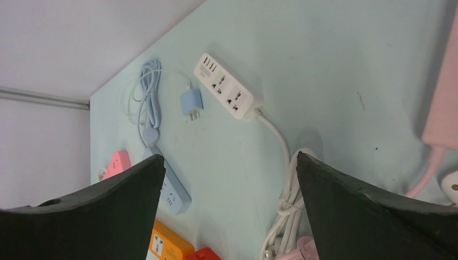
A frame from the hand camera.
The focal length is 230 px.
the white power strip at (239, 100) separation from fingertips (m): 0.24
